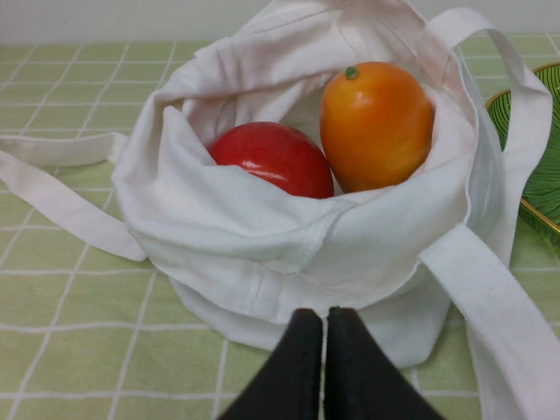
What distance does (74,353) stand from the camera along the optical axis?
0.906ft

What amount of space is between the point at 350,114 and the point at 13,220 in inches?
9.26

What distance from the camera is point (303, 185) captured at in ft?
0.892

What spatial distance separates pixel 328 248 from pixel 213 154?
3.88 inches

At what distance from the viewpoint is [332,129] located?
27.6cm

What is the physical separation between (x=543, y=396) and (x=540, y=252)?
170 millimetres

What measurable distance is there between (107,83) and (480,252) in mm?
397

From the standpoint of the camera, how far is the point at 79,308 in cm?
29.9

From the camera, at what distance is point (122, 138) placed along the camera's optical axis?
1.291 feet

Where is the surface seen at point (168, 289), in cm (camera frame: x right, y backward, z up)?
(-6.3, -30.6, -4.5)

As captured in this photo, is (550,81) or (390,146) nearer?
(390,146)

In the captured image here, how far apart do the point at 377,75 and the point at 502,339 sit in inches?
5.77

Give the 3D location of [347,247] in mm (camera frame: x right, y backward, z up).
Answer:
(29, -220, -16)

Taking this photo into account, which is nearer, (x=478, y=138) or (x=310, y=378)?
(x=310, y=378)

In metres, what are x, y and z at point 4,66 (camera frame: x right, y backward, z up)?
(-0.263, -0.527, 0.137)

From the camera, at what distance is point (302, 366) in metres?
0.089

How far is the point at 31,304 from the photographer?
303 mm

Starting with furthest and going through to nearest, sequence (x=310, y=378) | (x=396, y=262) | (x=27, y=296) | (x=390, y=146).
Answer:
(x=27, y=296) > (x=390, y=146) > (x=396, y=262) > (x=310, y=378)

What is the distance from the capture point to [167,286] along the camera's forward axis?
1.008 feet

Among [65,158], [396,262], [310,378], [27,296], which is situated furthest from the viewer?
[65,158]

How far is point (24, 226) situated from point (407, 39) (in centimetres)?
26.6

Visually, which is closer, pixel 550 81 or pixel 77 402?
pixel 77 402

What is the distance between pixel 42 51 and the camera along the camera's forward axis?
54.6cm
